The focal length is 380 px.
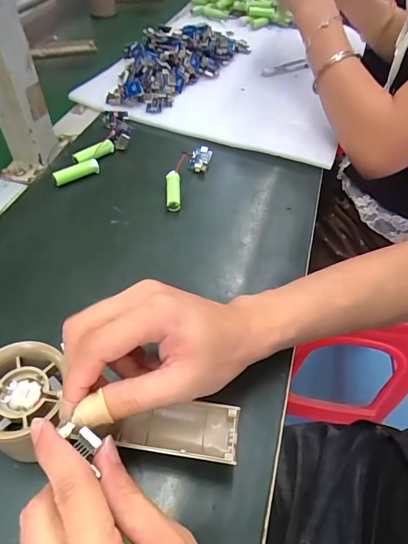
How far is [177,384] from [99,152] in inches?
13.01

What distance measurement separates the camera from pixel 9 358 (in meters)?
0.230

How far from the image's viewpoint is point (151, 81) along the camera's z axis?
0.534 m

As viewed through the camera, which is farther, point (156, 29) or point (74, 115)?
point (156, 29)

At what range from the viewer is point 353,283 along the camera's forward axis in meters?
0.301

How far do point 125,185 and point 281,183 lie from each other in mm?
179

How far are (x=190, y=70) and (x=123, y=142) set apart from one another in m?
0.201

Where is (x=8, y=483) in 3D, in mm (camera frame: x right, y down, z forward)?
(-121, 131, 236)

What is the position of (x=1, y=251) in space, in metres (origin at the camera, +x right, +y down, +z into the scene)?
(-0.187, -0.019, 0.352)

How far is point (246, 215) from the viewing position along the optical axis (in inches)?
15.92

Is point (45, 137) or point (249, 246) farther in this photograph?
point (45, 137)

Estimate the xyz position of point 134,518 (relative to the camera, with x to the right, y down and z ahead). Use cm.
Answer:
(-3.2, 11.3, 17.4)

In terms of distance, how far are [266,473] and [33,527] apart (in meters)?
0.143

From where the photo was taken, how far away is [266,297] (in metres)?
0.288

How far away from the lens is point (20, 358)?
0.772 ft

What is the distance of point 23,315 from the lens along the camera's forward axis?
30.9 centimetres

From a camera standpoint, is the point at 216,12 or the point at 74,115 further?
the point at 216,12

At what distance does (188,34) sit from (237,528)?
0.629 m

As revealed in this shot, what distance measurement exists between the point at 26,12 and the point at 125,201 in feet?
2.997

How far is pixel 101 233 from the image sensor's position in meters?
0.372

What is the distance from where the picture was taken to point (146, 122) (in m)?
0.506

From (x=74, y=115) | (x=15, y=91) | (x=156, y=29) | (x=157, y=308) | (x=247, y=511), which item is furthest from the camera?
(x=156, y=29)

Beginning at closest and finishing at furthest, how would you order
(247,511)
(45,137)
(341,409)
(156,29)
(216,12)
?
(247,511), (45,137), (156,29), (216,12), (341,409)
